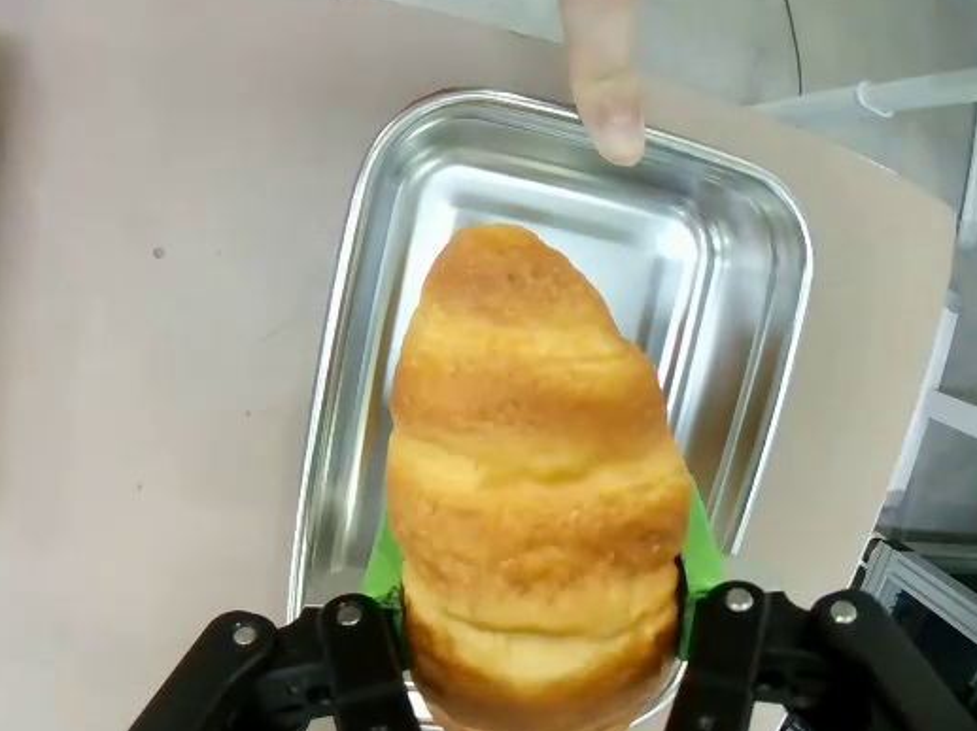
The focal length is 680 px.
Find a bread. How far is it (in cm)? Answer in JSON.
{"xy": [535, 469], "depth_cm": 10.3}
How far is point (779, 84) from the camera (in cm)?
115.6
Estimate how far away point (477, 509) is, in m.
0.101
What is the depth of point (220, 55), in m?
0.194
